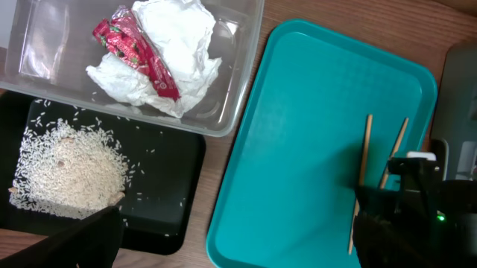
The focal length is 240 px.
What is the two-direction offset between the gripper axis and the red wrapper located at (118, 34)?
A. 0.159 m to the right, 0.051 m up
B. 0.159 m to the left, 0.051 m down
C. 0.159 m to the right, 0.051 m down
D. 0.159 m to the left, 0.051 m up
D. 0.159 m to the left, 0.051 m up
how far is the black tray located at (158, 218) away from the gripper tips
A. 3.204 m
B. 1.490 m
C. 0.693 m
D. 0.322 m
D. 0.322 m
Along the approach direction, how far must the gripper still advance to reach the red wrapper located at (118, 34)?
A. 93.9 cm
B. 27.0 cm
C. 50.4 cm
B. 27.0 cm
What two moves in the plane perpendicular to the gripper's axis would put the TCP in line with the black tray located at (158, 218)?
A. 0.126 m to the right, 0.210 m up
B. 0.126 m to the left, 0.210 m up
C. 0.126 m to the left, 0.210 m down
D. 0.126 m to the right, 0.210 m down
C. 0.126 m to the left, 0.210 m down
